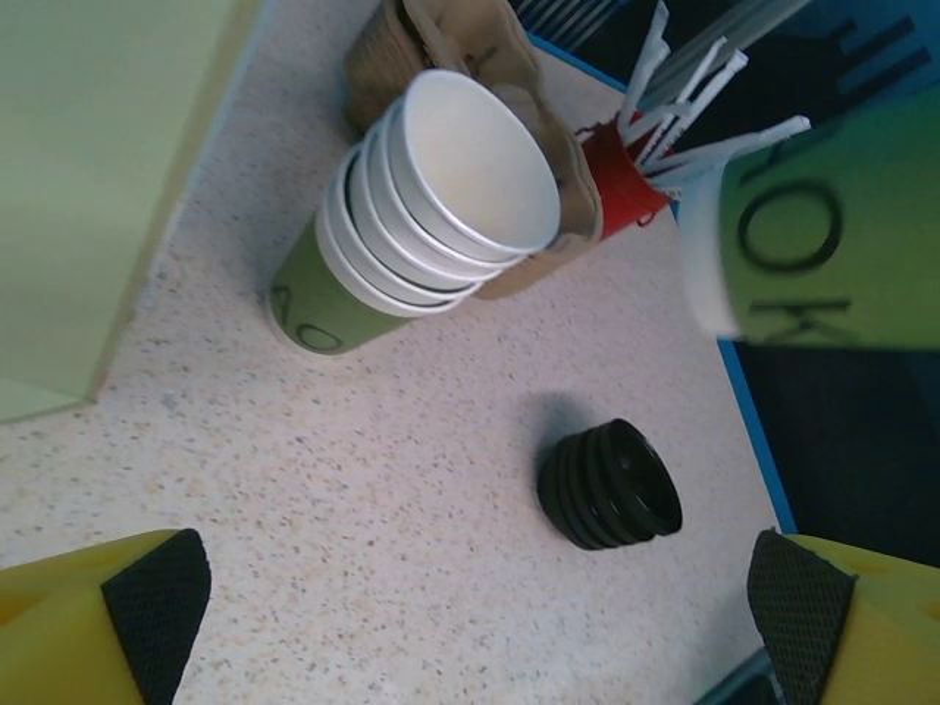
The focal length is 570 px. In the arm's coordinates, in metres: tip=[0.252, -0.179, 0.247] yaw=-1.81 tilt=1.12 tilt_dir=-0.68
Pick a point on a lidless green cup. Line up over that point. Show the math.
Lidless green cup: at (811, 238)
Spot straight below the gripper: (136, 610)
Offset right in the picture ≈ 0.087 m
Offset up in the picture ≈ 0.088 m
Picture right, in the arm's axes = (cos(yaw), sin(yaw)) = (cos(-1.81), sin(-1.81)) = (-0.237, -0.972)
Picture up, in the arm's axes = (-sin(yaw), cos(yaw)) = (0.972, -0.237)
Move = offset right * picture right + offset up * picture up = 0.087 * (-0.237, -0.972) + 0.088 * (0.972, -0.237) = (0.065, -0.105) m
Goal = tip + move = (0.252, -0.179) + (0.065, -0.105) = (0.317, -0.284) m
Distance to move = sqrt(0.065^2 + (-0.105)^2) = 0.123 m
Already lined up (within 0.02 m)? 0.123 >= 0.02, so no
